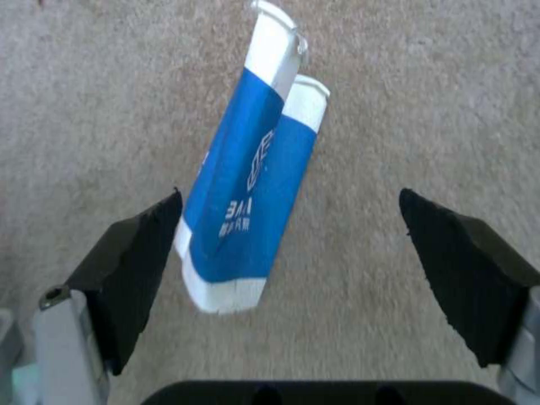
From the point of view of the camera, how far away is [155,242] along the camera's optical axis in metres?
0.100

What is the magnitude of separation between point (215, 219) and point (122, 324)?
0.228ft

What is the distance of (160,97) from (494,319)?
0.217 m

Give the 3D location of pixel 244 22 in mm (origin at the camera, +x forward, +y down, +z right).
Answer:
(205, -103, -20)

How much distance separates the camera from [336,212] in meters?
0.171

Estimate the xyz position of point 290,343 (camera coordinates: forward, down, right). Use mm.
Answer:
(163, 64, 12)

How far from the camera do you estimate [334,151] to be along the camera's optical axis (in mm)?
177

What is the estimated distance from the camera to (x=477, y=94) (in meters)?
0.167

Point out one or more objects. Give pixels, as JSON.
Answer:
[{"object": "blue-white carton", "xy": [253, 185]}]

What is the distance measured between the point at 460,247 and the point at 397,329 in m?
0.075

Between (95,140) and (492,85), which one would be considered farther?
(95,140)

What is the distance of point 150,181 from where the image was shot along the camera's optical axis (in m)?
0.197

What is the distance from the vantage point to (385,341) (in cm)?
15.4

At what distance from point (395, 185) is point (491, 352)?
0.096 m

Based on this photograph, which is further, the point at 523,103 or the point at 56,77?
the point at 56,77

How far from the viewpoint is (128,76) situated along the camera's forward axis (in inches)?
8.48

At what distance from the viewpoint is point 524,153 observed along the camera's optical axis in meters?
0.157

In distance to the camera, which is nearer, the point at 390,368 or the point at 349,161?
the point at 390,368
